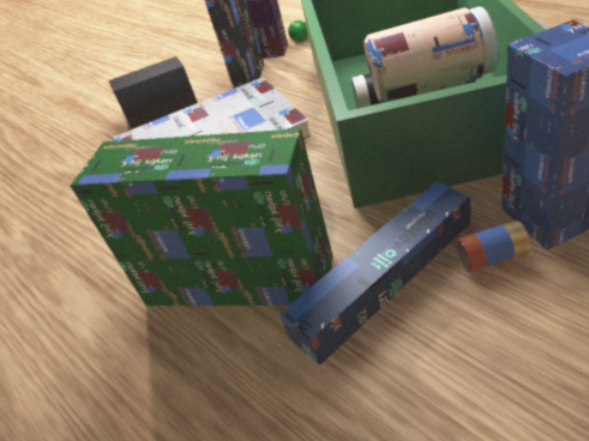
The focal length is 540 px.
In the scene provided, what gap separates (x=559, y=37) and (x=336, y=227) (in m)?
0.293

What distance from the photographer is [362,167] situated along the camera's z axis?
57.4 centimetres

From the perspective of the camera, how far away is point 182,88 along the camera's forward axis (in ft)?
2.769

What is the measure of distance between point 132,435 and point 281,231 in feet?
0.679

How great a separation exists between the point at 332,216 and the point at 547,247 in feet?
0.753

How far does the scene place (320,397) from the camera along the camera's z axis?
0.456 m

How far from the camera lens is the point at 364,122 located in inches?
21.14

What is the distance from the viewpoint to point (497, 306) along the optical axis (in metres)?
0.477

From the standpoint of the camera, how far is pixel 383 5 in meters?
0.823

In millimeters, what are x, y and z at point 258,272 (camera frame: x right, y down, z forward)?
(-32, 47, 505)

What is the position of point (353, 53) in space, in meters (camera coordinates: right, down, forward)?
(0.097, -0.277, 0.874)

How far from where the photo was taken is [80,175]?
1.557 feet

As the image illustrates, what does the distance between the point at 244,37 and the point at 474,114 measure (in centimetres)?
41.9

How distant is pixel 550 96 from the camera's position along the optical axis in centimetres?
40.8
